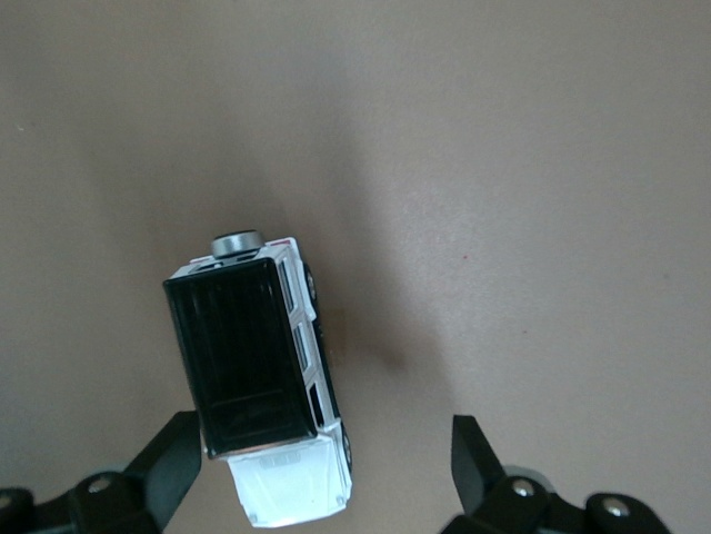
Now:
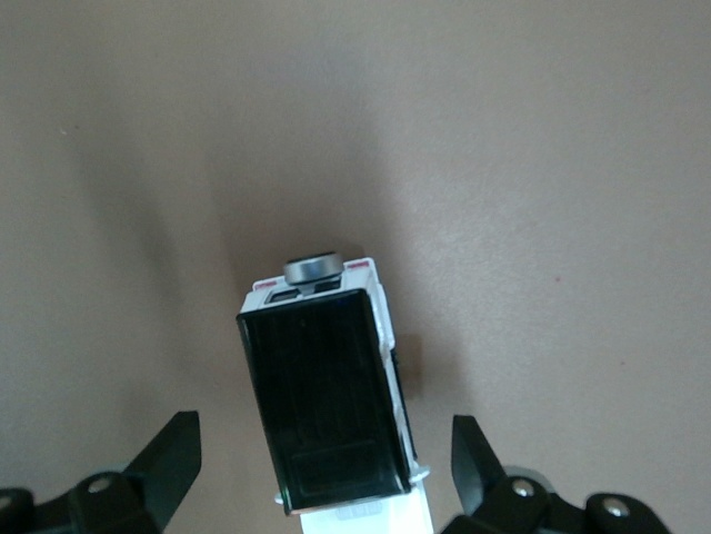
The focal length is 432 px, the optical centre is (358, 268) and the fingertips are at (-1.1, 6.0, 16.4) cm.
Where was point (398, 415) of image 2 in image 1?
[312, 372]
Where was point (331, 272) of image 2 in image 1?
[251, 247]
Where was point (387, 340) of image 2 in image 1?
[303, 308]
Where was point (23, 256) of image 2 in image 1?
out of view
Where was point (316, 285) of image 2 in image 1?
[237, 258]
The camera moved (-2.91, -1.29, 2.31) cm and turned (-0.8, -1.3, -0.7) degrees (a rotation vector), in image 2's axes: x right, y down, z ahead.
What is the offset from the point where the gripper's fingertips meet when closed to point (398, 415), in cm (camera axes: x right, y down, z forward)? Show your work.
In image 1: (312, 372)
Lens distortion: small
Corrected for the turn = (312, 372) rotated by (0.8, 1.3, 0.7) degrees = (321, 365)
Parallax in x = 321 - 398 = -77 px
Pixels from centre = 321 - 358 = -37 px
Depth = (focal length * move right - pixels from centre * move ahead) / parallax = (432 * (-2.91) - (-37) * 2.31) / (-77) = (-1257.12 - (-85.47)) / (-77) = -1171.65 / (-77) = 15.2 cm
Right of the camera = (x - centre x) * depth / focal length = (398 - 358) * 15.2 / 432 = 1.4 cm
Down from the camera = (y - centre y) * depth / focal length = (415 - 268) * 15.2 / 432 = 5.2 cm
From the fingertips = (right, down, depth) - fingertips = (1.4, 5.2, 15.2) - (-1.1, 6.0, 16.4) = (2.5, -0.8, -1.2) cm
Would closing now pinch that exact spot? maybe
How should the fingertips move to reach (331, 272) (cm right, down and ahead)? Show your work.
In image 1: (251, 247)
Lens distortion: small
Corrected for the turn = (251, 247) rotated by (0.8, 1.3, 0.7) degrees = (262, 240)
Parallax in x = 262 - 331 = -69 px
Pixels from centre = 262 - 358 = -96 px
Depth = (focal length * move right - pixels from centre * move ahead) / parallax = (432 * (-2.91) - (-96) * 2.31) / (-69) = (-1257.12 - (-221.76)) / (-69) = -1035.36 / (-69) = 15.0 cm
Right of the camera = (x - centre x) * depth / focal length = (331 - 358) * 15.0 / 432 = -0.9 cm
Down from the camera = (y - centre y) * depth / focal length = (272 - 268) * 15.0 / 432 = 0.1 cm
From the fingertips = (right, down, depth) - fingertips = (-0.9, 0.1, 15.0) - (-1.1, 6.0, 16.4) = (0.2, -5.9, -1.4) cm
Would closing now pinch that exact spot? no
